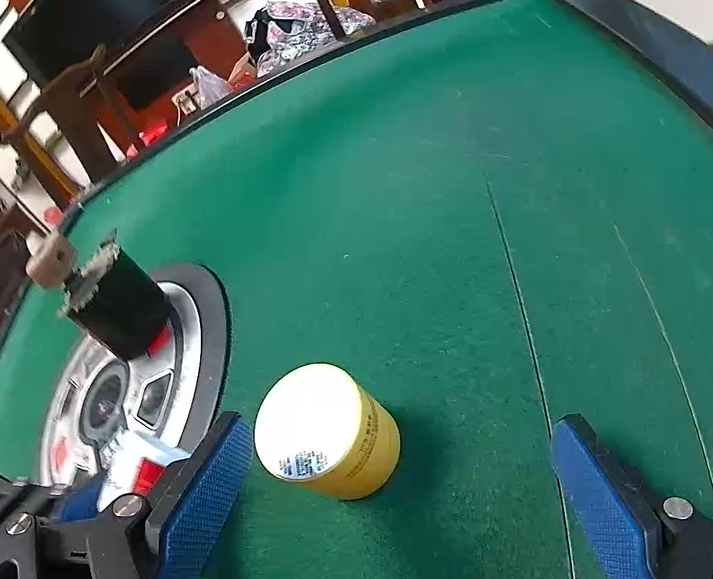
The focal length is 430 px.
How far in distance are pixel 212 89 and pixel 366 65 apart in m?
1.588

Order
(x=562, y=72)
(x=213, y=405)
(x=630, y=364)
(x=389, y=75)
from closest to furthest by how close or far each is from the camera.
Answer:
(x=630, y=364), (x=213, y=405), (x=562, y=72), (x=389, y=75)

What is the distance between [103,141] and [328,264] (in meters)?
1.117

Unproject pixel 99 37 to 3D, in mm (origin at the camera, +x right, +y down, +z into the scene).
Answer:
(-1374, -1304, 1667)

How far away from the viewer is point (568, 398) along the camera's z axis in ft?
0.429

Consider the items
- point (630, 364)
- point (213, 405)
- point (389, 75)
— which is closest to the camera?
point (630, 364)

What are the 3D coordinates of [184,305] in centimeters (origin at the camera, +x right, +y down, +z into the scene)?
(-11.4, 1.0, 27.0)

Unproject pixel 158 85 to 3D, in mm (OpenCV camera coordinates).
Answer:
(-1109, -1111, 2001)

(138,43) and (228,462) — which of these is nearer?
(228,462)

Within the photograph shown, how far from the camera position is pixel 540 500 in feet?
0.377

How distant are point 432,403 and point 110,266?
201mm

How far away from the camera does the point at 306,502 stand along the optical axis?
0.152m

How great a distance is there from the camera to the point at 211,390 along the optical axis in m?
0.211

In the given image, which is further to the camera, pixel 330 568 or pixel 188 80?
pixel 188 80

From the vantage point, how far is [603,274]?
151 mm

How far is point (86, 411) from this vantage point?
0.851ft

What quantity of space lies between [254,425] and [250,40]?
6.331ft

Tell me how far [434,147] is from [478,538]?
0.215 m

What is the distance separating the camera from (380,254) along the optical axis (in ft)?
0.705

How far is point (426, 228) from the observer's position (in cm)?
21.2

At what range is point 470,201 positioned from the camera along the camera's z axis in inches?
8.23

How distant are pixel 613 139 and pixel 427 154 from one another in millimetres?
111

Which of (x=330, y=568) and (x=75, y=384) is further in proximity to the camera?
(x=75, y=384)
